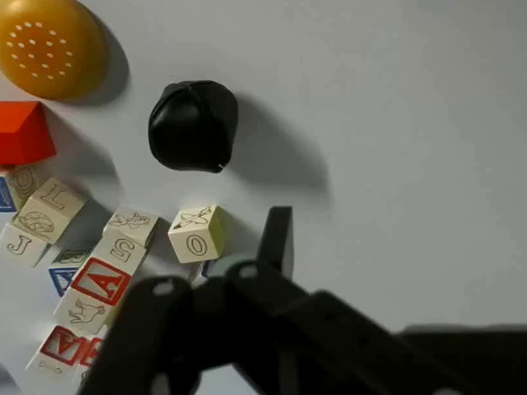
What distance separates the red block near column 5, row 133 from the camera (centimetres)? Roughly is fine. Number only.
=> 30
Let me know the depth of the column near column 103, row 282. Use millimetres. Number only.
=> 347
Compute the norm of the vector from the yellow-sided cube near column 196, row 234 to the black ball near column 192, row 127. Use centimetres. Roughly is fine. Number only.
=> 9
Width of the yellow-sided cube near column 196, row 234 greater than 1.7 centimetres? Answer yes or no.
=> yes
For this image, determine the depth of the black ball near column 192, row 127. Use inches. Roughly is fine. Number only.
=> 11
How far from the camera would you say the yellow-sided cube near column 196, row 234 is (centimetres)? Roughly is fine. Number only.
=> 34
